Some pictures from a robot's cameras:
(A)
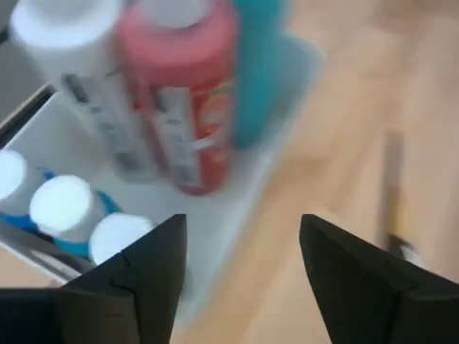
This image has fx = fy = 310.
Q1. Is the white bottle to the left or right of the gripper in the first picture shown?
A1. left

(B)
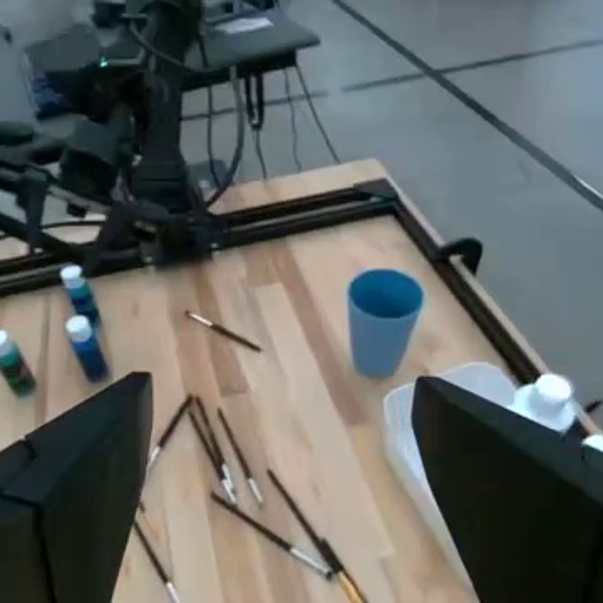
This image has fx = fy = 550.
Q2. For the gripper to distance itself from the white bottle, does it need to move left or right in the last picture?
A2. left

